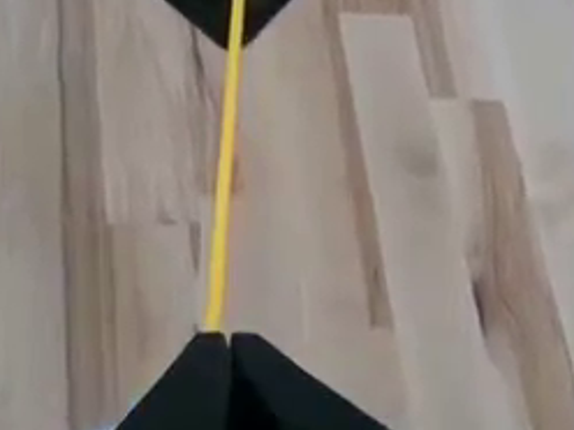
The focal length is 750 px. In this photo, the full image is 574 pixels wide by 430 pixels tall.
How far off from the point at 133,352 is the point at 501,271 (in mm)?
168

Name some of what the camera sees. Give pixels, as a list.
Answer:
- thin yellow straw [225, 172]

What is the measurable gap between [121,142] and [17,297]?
78 millimetres

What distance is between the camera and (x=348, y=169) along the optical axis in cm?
34.2

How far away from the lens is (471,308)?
1.119ft

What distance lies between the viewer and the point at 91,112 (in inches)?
12.24

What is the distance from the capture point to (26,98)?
303 millimetres

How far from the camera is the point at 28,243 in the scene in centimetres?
28.5

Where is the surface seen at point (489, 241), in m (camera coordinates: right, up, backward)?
(0.088, -0.012, -0.354)

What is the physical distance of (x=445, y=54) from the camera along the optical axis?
0.38 metres

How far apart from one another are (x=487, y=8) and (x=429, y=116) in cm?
7.2

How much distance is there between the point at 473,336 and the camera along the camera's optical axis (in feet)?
1.11

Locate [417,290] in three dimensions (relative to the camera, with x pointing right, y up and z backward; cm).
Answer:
(5.4, -3.2, -33.6)

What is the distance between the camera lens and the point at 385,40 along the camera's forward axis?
371mm

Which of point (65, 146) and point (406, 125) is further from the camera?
point (406, 125)

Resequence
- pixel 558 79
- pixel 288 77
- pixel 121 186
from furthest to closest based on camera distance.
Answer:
pixel 558 79 > pixel 288 77 > pixel 121 186

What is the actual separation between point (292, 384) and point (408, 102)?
0.29 metres

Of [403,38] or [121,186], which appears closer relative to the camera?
[121,186]
